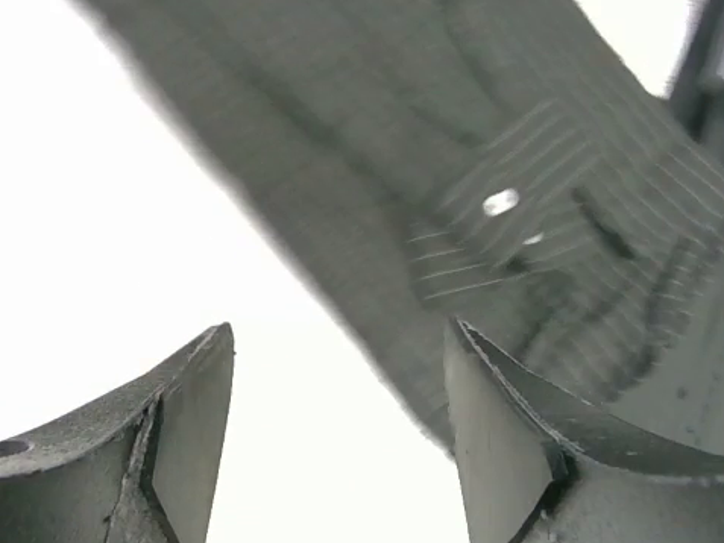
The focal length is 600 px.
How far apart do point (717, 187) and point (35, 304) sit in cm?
42.0

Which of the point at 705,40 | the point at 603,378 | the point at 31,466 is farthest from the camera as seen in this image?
the point at 705,40

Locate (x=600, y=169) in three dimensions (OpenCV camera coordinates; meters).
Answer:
(0.148, -0.064, 0.373)

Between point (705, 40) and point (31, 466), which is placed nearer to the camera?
point (31, 466)

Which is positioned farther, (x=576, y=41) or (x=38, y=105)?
(x=576, y=41)

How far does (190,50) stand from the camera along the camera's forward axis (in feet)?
1.08

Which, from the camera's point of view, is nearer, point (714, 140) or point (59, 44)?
point (59, 44)

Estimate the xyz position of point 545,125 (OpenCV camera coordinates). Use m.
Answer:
(0.112, -0.090, 0.366)

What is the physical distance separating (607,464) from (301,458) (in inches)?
10.99

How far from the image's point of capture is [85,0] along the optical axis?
32.5cm

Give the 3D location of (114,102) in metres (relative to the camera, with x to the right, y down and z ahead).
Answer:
(-0.138, -0.094, 0.324)

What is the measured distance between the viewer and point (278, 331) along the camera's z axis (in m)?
0.33

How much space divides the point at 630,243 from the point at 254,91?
0.25 metres

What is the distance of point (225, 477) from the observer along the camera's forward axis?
1.031ft

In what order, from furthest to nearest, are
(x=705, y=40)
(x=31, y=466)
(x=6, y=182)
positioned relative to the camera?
(x=705, y=40), (x=6, y=182), (x=31, y=466)

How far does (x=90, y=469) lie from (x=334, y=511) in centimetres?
28.1

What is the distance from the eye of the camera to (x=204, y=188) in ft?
1.08

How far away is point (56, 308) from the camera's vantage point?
0.31m

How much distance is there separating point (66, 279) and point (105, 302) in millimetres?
24

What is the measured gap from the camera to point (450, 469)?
1.116 feet

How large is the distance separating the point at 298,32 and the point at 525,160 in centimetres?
15.3

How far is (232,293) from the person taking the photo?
1.070 ft

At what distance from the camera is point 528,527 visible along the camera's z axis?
0.269 feet
